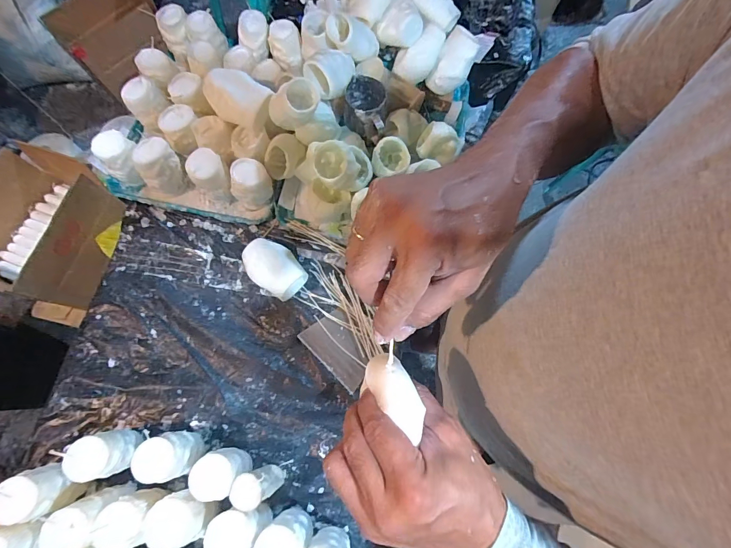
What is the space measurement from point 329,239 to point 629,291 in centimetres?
54.9

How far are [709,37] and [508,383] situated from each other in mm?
250

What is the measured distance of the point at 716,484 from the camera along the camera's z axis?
0.15 metres

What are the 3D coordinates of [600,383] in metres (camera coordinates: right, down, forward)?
(0.134, 0.062, 0.205)

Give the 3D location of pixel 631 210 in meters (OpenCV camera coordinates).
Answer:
(0.154, -0.037, 0.208)

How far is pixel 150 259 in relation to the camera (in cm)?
69.2

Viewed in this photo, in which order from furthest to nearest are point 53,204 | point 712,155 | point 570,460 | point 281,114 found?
1. point 53,204
2. point 281,114
3. point 570,460
4. point 712,155

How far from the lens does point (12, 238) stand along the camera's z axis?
1.04 m

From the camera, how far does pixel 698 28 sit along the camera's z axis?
0.22 metres

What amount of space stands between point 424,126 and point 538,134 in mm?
501

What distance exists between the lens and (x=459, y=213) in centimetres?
21.1

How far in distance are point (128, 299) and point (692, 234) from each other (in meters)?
0.78

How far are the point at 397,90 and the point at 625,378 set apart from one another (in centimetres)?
71.2

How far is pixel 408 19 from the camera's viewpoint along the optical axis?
69.8 centimetres

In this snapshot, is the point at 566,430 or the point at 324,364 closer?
the point at 566,430

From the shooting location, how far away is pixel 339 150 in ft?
2.05

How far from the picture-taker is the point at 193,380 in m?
0.62

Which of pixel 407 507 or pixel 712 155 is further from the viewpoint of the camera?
pixel 407 507

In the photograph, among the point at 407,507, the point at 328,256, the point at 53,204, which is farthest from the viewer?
the point at 53,204

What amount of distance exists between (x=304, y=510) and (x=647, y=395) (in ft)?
1.85

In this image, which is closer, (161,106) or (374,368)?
(374,368)

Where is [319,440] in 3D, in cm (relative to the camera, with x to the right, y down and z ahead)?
(-7.6, 27.7, 59.6)

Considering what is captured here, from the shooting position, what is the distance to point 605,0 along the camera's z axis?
1832 millimetres
